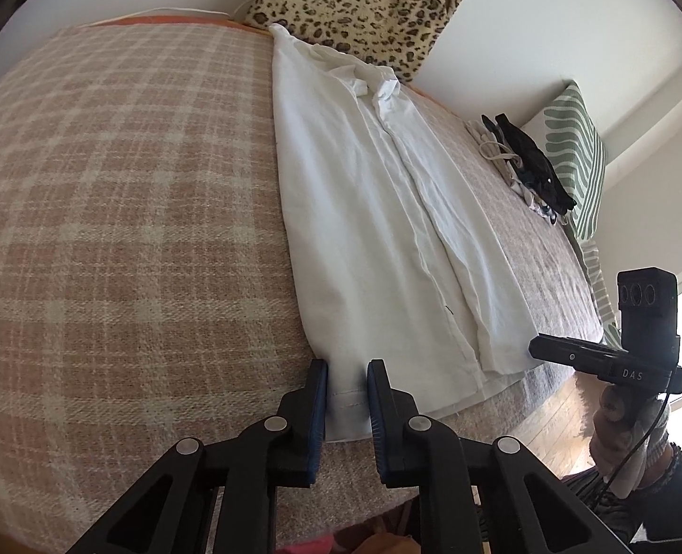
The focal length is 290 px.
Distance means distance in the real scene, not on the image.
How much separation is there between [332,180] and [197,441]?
0.571ft

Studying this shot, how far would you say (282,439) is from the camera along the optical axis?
0.232 ft

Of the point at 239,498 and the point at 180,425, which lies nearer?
the point at 239,498

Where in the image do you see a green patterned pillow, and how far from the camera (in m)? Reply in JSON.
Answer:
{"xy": [575, 159], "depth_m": 0.653}

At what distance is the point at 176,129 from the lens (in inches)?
6.14

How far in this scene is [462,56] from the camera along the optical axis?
1.798ft

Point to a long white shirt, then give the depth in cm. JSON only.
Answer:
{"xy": [377, 215], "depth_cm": 19.6}

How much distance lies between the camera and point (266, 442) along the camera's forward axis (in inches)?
2.65

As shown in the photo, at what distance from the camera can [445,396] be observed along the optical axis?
0.149 metres

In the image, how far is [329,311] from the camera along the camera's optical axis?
0.135 metres

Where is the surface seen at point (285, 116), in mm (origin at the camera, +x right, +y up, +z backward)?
(-45, 131, -209)

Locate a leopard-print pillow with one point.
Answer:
(363, 17)

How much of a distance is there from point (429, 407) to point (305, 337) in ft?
0.257

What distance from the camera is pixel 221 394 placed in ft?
0.332

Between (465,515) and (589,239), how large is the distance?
55.58 inches

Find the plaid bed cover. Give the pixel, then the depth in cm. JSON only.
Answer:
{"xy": [116, 215], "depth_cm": 11.1}

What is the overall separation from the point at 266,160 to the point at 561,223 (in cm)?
87.8

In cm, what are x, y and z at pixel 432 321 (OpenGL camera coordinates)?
(5.6, -2.7, -17.1)

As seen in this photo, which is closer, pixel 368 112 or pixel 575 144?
pixel 368 112

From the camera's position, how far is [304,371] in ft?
0.402

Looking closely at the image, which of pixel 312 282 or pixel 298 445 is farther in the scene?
pixel 312 282
